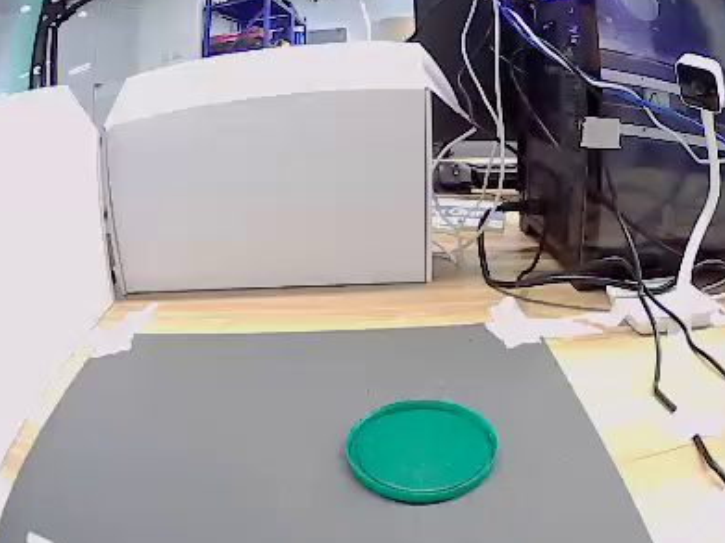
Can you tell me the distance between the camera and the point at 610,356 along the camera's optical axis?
0.36 meters

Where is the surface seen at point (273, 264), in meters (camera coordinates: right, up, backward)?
(-0.088, 0.008, -0.520)

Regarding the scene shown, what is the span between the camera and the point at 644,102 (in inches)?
15.86

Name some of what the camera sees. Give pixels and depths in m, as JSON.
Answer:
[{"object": "green lid", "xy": [423, 453], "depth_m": 0.281}]

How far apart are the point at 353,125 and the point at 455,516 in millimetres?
348

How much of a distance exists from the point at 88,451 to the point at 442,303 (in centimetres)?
34.3

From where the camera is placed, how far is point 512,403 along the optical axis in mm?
324

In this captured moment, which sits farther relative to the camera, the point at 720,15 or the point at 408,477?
the point at 720,15

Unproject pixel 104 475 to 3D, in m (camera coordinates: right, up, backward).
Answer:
(-0.167, -0.126, -0.258)

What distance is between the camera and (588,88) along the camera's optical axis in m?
0.41

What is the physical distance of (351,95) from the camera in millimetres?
453

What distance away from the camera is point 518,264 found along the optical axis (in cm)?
55.6

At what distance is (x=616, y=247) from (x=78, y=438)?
510mm

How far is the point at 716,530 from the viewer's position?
173 mm

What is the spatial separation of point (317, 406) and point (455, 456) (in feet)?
0.33

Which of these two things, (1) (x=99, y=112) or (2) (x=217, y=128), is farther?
(1) (x=99, y=112)

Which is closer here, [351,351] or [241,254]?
[351,351]

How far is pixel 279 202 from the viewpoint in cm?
49.4
